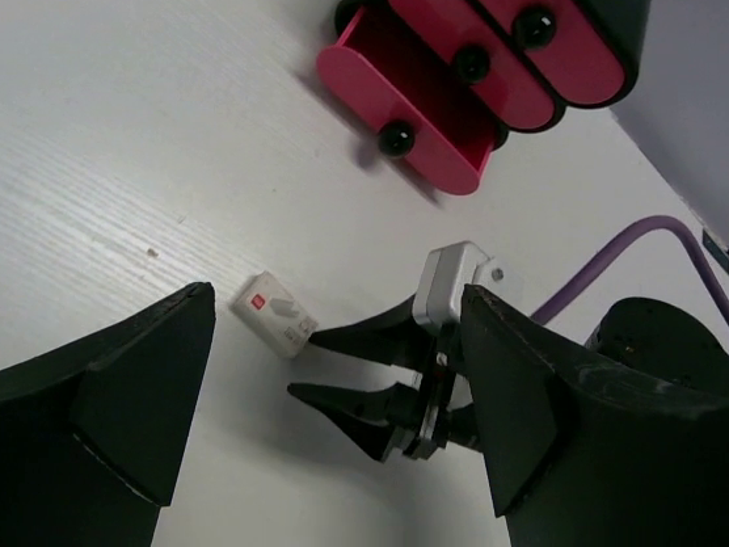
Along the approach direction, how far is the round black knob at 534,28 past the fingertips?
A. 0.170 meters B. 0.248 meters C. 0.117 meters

B.

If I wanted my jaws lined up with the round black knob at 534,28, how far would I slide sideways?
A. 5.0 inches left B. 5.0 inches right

B.

